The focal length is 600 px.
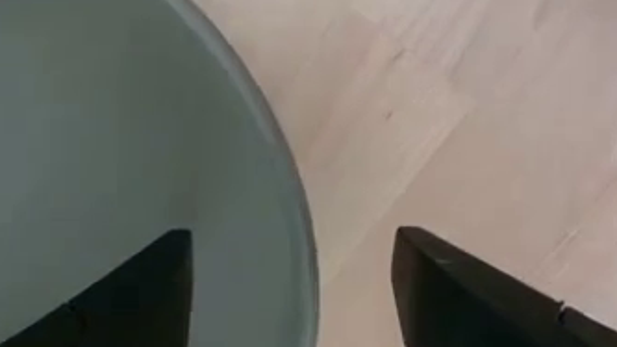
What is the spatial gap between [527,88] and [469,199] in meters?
0.035

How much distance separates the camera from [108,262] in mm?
173

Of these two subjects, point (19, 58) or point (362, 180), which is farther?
point (362, 180)

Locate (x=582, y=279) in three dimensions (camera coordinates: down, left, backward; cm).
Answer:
(3.1, -8.1, -19.2)

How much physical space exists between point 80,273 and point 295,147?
0.074 metres

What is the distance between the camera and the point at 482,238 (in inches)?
7.35

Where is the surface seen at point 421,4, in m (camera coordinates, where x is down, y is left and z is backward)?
(-0.047, -0.031, -0.169)

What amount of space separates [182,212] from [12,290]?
6.2 cm

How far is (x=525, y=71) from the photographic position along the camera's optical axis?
17.5 cm

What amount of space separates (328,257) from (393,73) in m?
0.058

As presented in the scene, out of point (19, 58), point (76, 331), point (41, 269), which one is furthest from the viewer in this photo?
point (41, 269)

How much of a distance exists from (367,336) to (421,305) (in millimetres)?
107

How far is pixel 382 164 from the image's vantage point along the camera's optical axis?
0.179 metres

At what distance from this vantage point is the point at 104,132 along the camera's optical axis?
6.34 inches

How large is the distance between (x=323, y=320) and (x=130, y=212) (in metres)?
0.068

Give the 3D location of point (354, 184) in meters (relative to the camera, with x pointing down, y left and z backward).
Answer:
(0.003, -0.013, -0.180)

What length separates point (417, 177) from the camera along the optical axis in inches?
7.11

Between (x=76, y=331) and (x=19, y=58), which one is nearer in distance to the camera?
(x=76, y=331)

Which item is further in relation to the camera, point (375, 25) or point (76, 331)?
point (375, 25)

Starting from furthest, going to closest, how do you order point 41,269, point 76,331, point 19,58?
point 41,269, point 19,58, point 76,331

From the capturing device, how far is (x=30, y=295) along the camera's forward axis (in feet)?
0.569

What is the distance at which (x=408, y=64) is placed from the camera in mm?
172

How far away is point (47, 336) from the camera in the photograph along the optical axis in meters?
0.063
